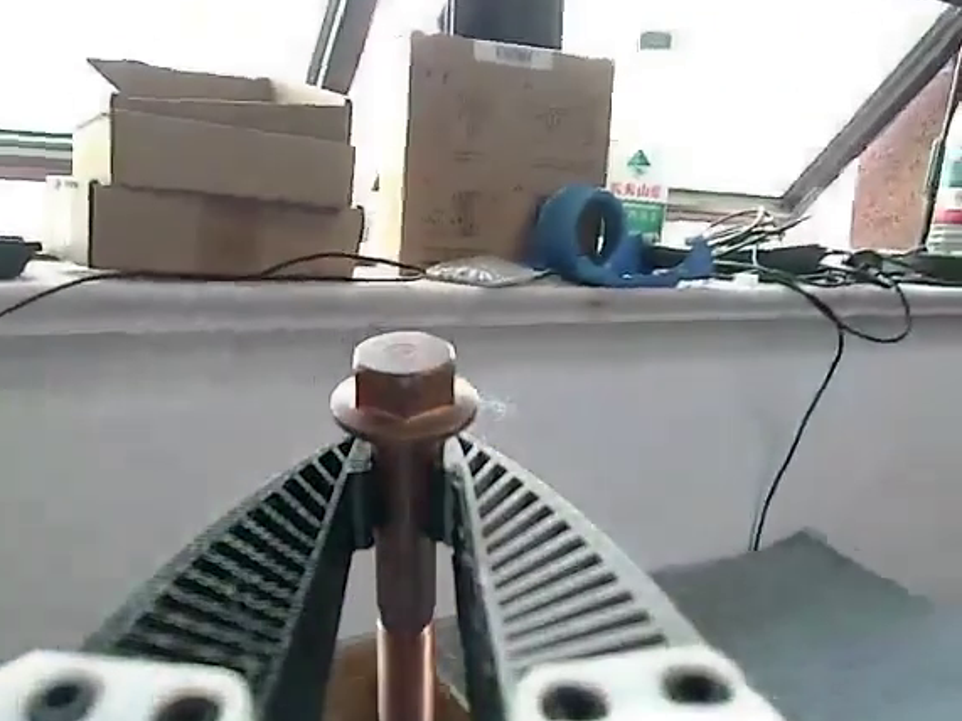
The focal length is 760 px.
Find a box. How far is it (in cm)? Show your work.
Position in the image: (507, 125)
Opposite edges: (483, 254), (512, 45)
Size in pixels = √((512 − 483)² + (254 − 45)²) = 211 px
Real size ≈ 15.6 cm
Distance from the camera = focal length × real size ÷ size in pixels = 760 × 15.6 ÷ 211 = 56.2 cm
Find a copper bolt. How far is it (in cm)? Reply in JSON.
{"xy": [406, 427], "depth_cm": 12.8}
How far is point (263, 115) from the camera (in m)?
0.455
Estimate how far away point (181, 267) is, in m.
0.446
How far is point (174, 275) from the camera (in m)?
0.456
